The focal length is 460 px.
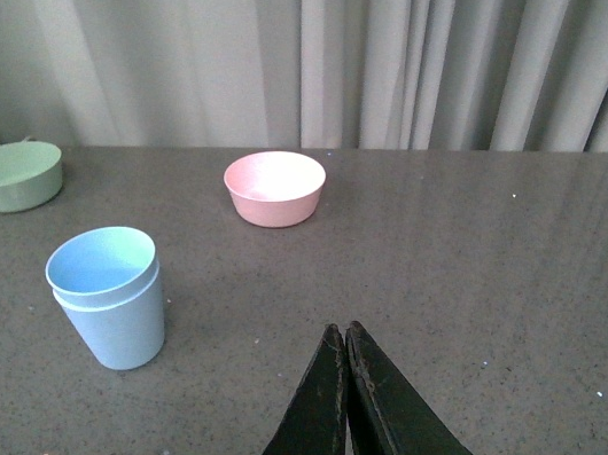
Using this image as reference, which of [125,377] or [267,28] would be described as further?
[267,28]

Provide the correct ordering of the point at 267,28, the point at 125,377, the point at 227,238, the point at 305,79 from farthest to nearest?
the point at 305,79
the point at 267,28
the point at 227,238
the point at 125,377

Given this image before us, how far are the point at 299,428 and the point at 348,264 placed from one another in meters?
0.42

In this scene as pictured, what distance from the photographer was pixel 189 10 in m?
0.60

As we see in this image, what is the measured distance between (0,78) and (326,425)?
79.8 centimetres

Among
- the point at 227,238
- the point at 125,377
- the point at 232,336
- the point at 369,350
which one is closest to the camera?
the point at 369,350

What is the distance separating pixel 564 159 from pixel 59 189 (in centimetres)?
73.0

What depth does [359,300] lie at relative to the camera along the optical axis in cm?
43.6

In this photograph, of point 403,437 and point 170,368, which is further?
point 170,368

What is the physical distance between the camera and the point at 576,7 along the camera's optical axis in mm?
596

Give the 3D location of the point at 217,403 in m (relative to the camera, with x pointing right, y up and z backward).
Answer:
(-0.065, -0.133, -0.342)

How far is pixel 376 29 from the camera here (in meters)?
0.60

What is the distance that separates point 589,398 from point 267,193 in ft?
1.32

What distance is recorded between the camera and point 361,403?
79 millimetres

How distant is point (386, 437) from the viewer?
0.07 metres

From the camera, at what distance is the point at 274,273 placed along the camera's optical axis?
0.47 metres

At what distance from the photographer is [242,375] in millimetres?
364

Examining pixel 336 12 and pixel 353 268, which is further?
pixel 336 12

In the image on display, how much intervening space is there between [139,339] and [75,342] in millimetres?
84

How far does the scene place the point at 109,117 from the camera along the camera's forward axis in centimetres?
69.2

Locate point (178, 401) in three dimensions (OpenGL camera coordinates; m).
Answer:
(-0.095, -0.132, -0.344)

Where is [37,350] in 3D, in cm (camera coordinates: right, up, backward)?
(-22.7, -10.5, -38.5)

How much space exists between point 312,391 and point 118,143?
28.68 inches
